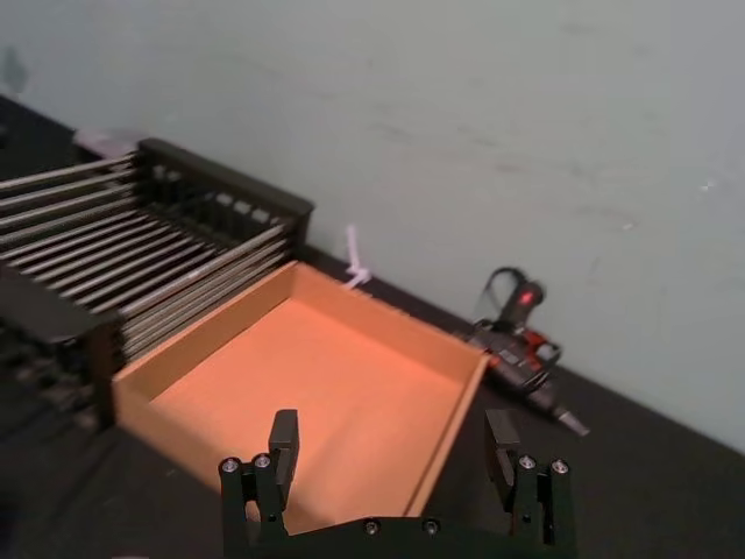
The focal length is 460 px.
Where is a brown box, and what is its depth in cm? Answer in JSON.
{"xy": [378, 384], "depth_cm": 38.1}
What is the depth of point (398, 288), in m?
0.517
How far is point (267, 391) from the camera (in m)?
0.349
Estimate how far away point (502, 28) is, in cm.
38.2
